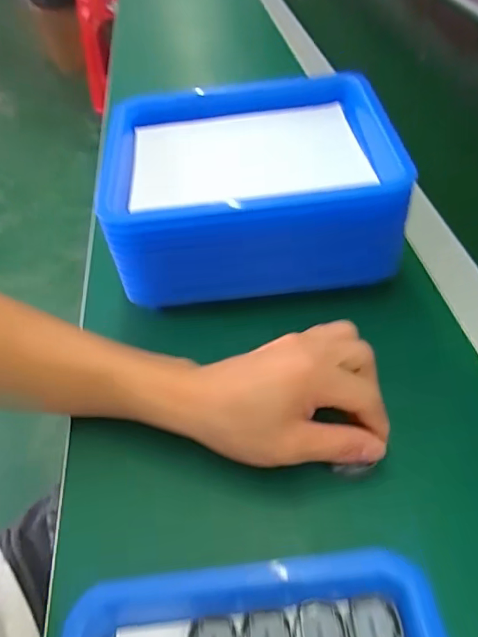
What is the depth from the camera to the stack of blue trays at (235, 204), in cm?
40.8
